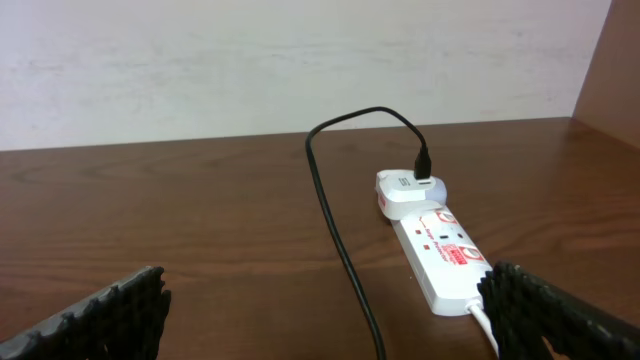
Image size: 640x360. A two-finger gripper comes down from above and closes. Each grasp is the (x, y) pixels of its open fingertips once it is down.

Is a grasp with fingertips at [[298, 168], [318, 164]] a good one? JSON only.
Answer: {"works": false, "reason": "off_balance"}

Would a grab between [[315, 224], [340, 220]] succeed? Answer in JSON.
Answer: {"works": true}

